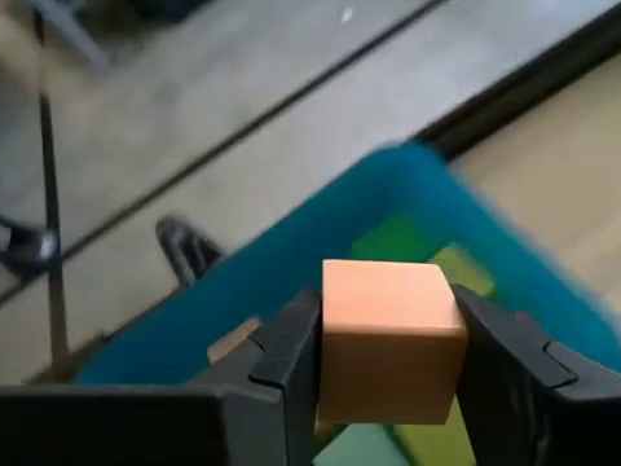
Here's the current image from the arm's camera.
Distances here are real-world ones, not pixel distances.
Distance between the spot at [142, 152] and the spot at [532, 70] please 189.6 centimeters
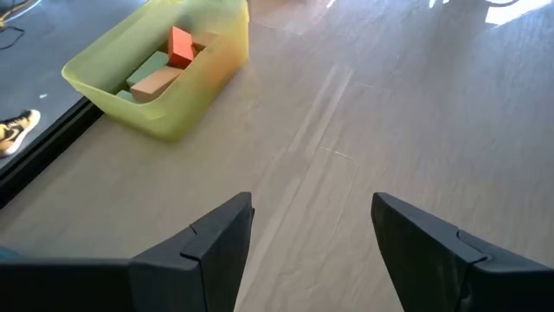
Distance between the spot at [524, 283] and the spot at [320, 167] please 23.2 centimeters
